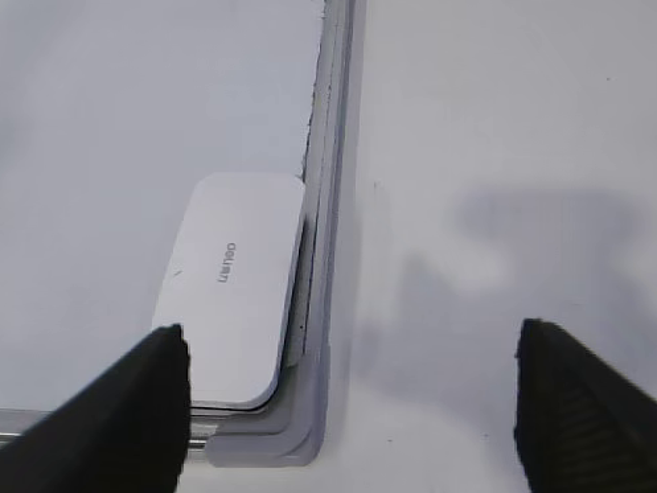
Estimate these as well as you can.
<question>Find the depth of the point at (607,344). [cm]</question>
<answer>approximately 32.8cm</answer>
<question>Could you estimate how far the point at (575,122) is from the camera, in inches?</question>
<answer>approximately 16.3in</answer>
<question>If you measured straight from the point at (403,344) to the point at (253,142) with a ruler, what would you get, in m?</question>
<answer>approximately 0.164m</answer>
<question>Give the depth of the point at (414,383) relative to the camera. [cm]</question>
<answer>approximately 32.7cm</answer>
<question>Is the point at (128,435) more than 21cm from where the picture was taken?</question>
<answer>no</answer>
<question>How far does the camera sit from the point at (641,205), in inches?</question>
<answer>approximately 14.7in</answer>
